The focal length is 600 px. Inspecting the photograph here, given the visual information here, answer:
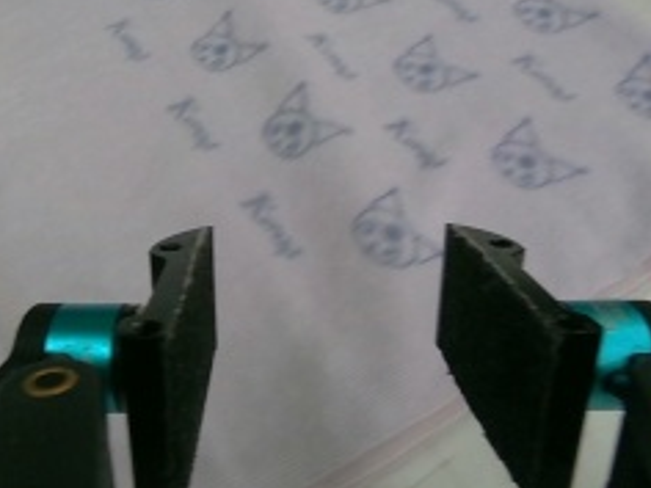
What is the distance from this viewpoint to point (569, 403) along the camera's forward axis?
7.5 centimetres

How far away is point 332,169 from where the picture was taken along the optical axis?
208 millimetres

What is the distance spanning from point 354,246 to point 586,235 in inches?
2.95

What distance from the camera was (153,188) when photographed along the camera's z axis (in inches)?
7.86

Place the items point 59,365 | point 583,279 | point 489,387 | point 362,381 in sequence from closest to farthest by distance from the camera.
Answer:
point 59,365
point 489,387
point 362,381
point 583,279

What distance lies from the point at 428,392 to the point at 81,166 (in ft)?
0.448

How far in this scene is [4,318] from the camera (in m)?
0.172

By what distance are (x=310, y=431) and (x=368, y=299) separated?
0.143ft

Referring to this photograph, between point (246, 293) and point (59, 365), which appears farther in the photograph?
point (246, 293)

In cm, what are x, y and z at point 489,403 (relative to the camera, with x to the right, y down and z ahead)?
(2.4, 2.3, 8.9)

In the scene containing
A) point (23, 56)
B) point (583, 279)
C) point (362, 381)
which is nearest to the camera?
point (362, 381)

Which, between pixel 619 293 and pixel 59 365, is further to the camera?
pixel 619 293

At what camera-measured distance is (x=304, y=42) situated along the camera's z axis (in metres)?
0.240

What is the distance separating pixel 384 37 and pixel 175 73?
0.084m

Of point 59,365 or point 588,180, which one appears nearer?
point 59,365

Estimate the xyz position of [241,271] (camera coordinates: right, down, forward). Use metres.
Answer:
(-0.027, 0.009, 0.186)

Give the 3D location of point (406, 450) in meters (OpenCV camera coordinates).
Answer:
(0.021, 0.055, 0.161)

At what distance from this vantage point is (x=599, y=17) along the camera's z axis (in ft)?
0.847

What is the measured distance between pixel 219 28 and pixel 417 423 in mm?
170

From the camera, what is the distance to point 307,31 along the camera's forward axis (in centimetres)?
24.3

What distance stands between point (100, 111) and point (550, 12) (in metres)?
0.186

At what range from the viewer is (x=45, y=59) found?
0.228m

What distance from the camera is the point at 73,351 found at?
0.074 metres
